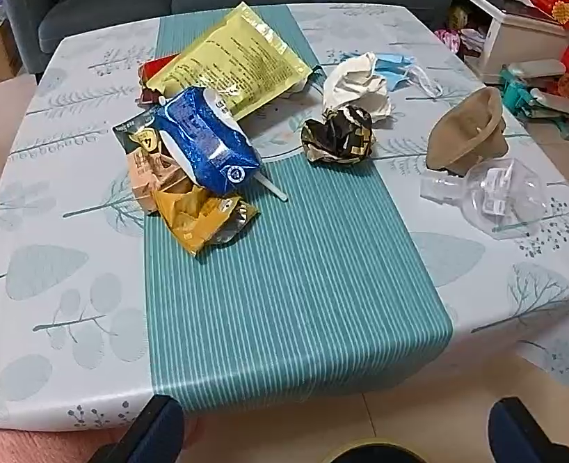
<question>camera to pixel [264, 202] distance pls
Measure in inches. Format: JSON</question>
<answer>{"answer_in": 15.0}</answer>
<question>Which is closer to where the photo was taken from, pixel [401, 294] or pixel [412, 209]? Format: JSON</question>
<answer>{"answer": "pixel [401, 294]"}</answer>
<question>Work out how far pixel [429, 429] is from the camera's viewpoint. Measure in inches. Format: JSON</question>
<answer>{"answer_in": 36.3}</answer>
